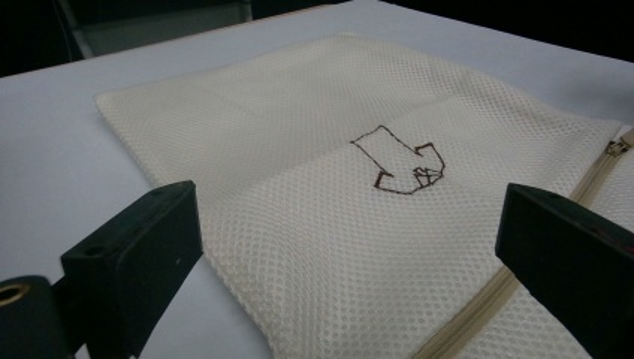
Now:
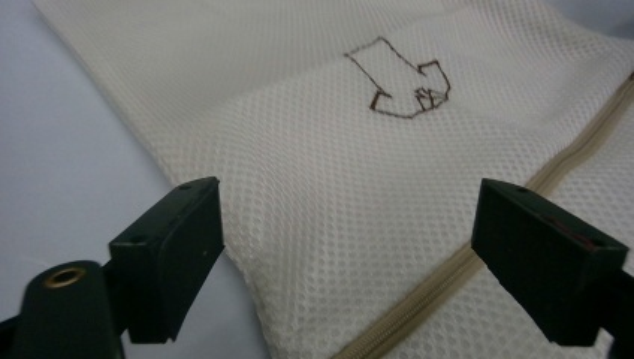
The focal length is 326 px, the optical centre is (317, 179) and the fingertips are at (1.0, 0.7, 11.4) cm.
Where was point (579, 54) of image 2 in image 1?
[557, 133]
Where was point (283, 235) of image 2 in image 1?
[301, 301]
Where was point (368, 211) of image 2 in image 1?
[376, 278]
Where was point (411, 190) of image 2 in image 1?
[414, 259]
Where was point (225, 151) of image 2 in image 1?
[251, 229]
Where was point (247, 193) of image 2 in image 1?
[270, 265]
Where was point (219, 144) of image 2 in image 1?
[246, 222]
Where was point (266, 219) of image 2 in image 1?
[287, 287]
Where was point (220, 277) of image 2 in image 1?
[246, 342]
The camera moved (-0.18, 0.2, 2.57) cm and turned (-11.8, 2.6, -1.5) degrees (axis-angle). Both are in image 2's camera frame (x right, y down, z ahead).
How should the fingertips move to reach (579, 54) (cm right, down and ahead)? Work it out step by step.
Match in image 1: (557, 133)
Lens distortion: small
Without the rotation = (557, 133) rotated by (11.8, -2.6, 1.5) degrees = (548, 71)
Shift in x = 548 - 579 = -31 px
Pixels from centre = 548 - 317 = 231 px
Depth = (focal length * move right - pixels from centre * move ahead) / shift = (326 * (-0.18) - 231 * 2.57) / (-31) = (-58.68 - 593.67) / (-31) = -652.35 / (-31) = 21.0 cm
Right of the camera ≈ 17.1 cm
Down from the camera ≈ -8.2 cm
Offset = (right, down, depth) - fingertips = (17.1, -8.2, 21.0) - (1.0, 0.7, 11.4) = (16.1, -8.9, 9.6) cm
Would the fingertips close on that exact spot? no
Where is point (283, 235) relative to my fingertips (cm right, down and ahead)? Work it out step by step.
Match in image 1: (301, 301)
Lens distortion: small
Without the rotation = (301, 301) rotated by (11.8, -2.6, 1.5) degrees = (285, 229)
Shift in y = 229 - 235 = -6 px, too small to triangulate
Depth ≈ 13.1 cm
Right of the camera = (x - centre x) * depth / focal length = (283 - 317) * 13.1 / 326 = -1.4 cm
Down from the camera = (y - centre y) * depth / focal length = (235 - 179) * 13.1 / 326 = 2.3 cm
Offset = (right, down, depth) - fingertips = (-1.4, 2.3, 13.1) - (1.0, 0.7, 11.4) = (-2.4, 1.6, 1.7) cm
Would the fingertips close on that exact spot? no
